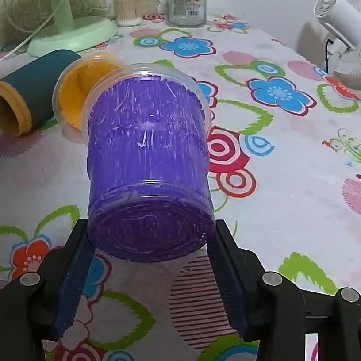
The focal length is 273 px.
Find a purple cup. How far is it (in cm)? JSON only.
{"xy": [149, 164], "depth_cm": 9.8}
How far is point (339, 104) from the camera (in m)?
0.266
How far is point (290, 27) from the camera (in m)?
0.666
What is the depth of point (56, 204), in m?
0.193
